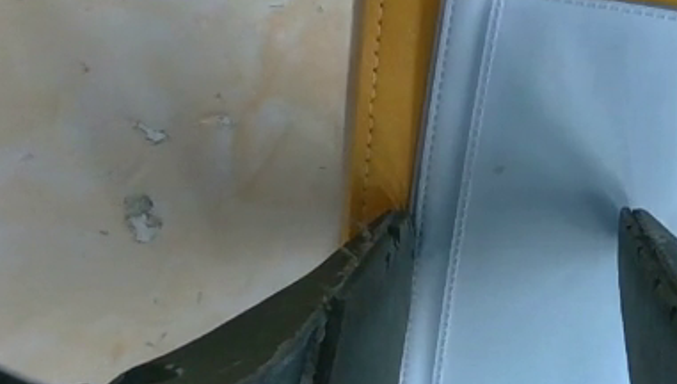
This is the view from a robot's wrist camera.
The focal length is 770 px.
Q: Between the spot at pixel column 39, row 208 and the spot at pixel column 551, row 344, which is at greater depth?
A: The spot at pixel column 551, row 344 is the more distant one.
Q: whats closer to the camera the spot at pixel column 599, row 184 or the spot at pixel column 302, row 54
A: The spot at pixel column 302, row 54 sits closer.
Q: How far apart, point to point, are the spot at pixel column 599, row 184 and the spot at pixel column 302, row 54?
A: They're about 7.0 centimeters apart.
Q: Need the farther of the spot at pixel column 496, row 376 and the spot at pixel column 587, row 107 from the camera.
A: The spot at pixel column 496, row 376, I'd say.
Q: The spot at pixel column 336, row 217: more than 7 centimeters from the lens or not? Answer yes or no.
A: Yes.
